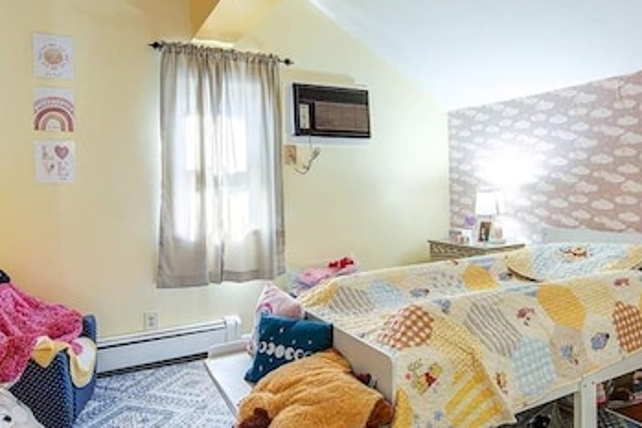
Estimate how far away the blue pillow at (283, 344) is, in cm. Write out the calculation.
Opposite edges: (254, 346), (332, 346)
Actual size ≈ 30.3 cm
Apparent size = 332 − 254 = 78 px
Focal length ≈ 470 px
Distance from the camera = focal length × actual size ÷ apparent size = 470 × 30.3 ÷ 78 = 182.6 cm
